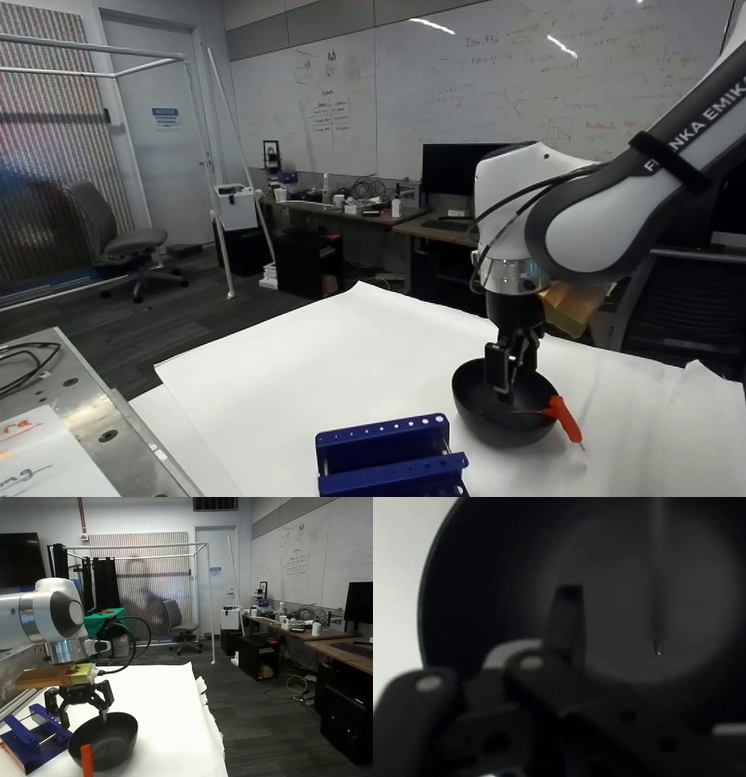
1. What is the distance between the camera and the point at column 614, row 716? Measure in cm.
Around 9.0 centimeters.
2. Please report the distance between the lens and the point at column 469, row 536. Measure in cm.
Around 22.5 centimeters.
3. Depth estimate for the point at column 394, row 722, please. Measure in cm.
It's roughly 10.1 centimeters from the lens.
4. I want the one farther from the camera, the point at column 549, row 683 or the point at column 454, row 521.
the point at column 454, row 521
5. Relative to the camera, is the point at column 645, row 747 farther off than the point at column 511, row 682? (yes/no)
No
